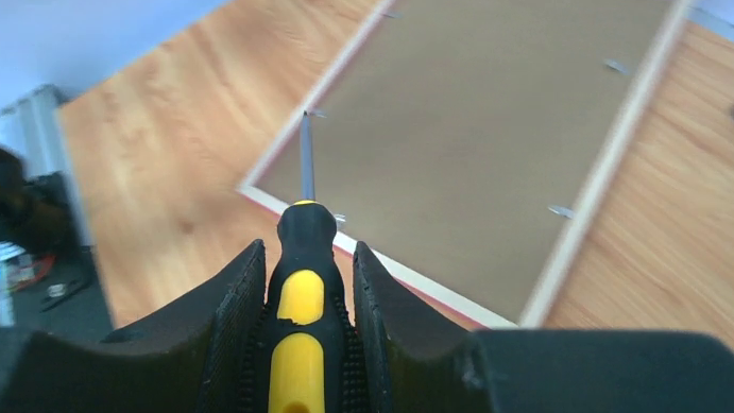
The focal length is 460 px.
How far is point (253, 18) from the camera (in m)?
0.69
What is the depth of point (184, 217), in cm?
54.3
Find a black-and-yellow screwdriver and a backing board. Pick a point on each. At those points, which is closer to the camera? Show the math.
Black-and-yellow screwdriver: pixel (305, 384), depth ≈ 9.4 cm
Backing board: pixel (480, 93), depth ≈ 51.4 cm
Comparison: 9.4 < 51.4
Closer: black-and-yellow screwdriver
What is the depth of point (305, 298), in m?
0.11
